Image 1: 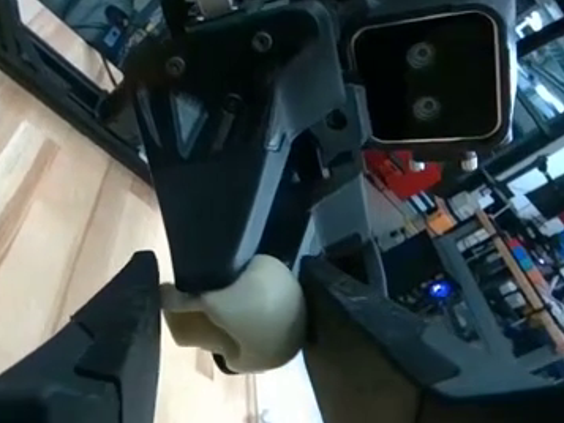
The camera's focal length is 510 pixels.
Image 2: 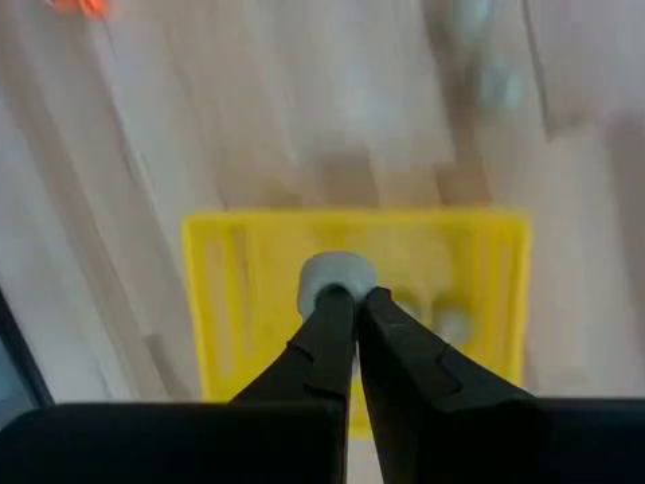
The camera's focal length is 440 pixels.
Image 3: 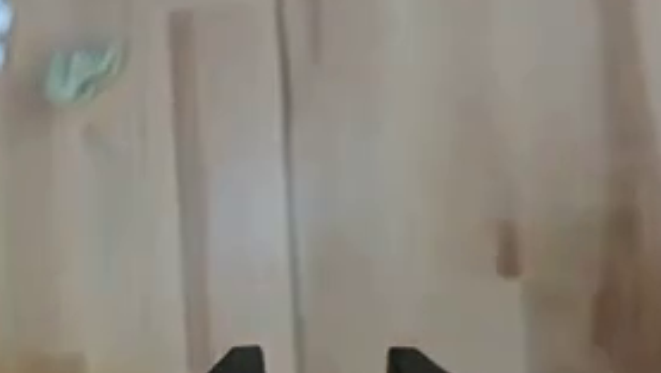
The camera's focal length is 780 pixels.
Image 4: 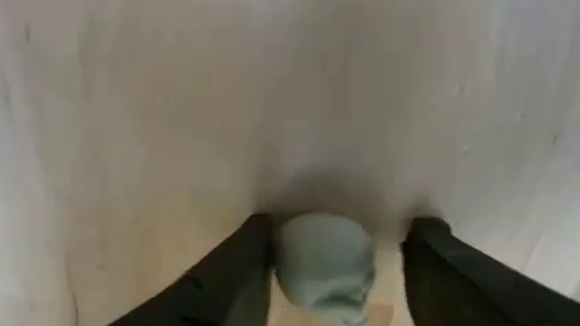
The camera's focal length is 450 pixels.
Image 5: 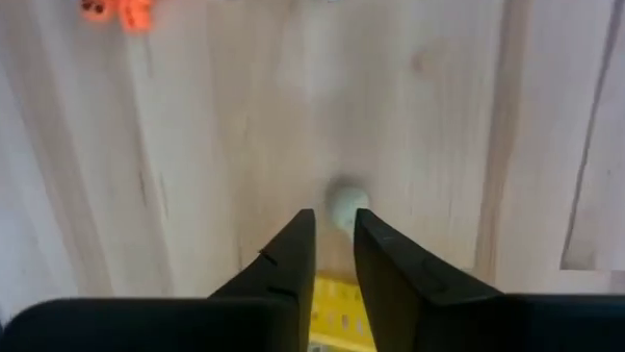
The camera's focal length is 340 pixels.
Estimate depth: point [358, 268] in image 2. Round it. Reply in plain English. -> It's about 11 centimeters away.
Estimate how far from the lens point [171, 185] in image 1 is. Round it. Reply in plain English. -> Somewhere near 11 centimeters.
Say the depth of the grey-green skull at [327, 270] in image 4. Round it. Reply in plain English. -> The depth is 9 centimeters.
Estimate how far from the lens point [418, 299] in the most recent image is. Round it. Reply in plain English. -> It's roughly 6 centimeters from the lens.
